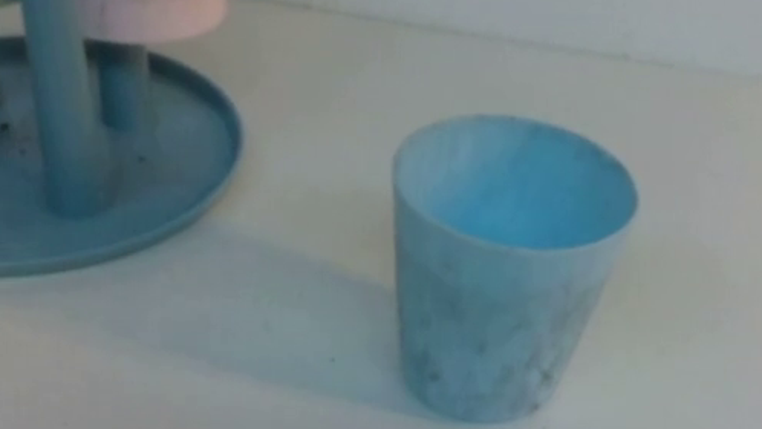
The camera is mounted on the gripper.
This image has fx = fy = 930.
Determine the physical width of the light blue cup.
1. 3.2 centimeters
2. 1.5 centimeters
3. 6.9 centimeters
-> 3
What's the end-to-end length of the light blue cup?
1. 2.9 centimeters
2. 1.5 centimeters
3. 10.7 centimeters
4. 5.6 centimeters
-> 3
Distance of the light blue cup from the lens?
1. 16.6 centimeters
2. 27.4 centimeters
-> 2
